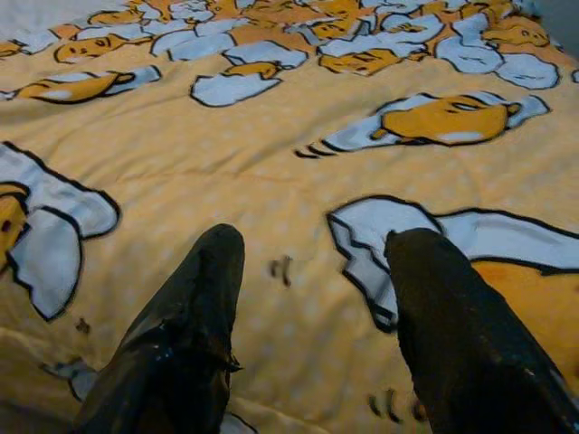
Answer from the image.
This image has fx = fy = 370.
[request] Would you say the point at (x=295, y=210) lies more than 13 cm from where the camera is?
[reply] Yes.
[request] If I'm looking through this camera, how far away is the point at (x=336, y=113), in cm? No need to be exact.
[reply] 42 cm.
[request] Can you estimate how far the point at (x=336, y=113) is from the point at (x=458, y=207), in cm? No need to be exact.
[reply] 18 cm.
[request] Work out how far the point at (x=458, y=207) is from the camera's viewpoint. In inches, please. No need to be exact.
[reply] 12 in.
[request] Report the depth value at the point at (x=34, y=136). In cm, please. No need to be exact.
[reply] 42 cm.
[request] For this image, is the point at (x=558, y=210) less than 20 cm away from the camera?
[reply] No.
